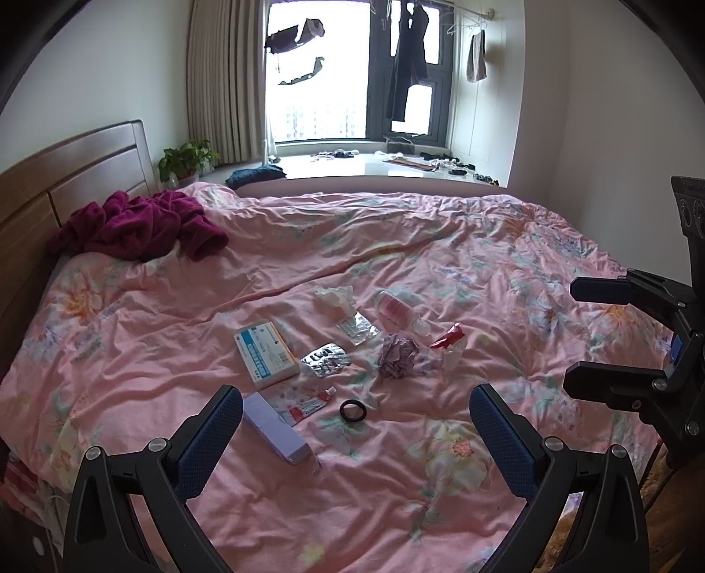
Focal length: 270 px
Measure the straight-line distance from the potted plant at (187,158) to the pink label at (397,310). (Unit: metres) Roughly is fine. Approximately 1.40 metres.
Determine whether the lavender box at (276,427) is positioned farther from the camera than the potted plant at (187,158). Nope.
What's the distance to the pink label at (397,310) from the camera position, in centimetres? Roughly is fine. Looks like 48 centimetres.
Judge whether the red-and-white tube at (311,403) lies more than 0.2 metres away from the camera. Yep.
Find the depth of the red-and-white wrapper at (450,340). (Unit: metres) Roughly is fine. 0.41 metres, roughly.
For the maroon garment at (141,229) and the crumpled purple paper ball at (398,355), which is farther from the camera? I'd go with the maroon garment.
